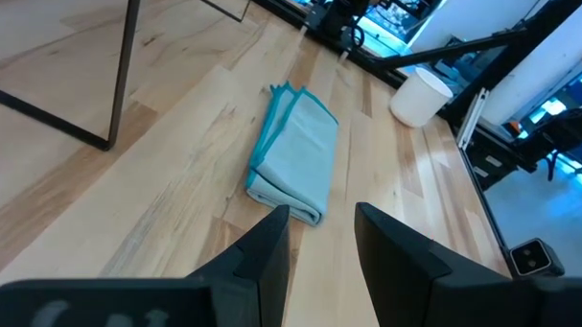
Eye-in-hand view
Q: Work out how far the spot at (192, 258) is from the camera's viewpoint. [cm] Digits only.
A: 23.2
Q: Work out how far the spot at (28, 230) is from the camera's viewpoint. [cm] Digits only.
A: 19.3
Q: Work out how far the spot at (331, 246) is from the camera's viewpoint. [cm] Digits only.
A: 30.8
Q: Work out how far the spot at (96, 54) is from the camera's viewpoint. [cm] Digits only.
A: 32.9
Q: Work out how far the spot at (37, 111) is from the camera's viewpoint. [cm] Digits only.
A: 25.1
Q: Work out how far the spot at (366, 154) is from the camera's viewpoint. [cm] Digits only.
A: 46.8
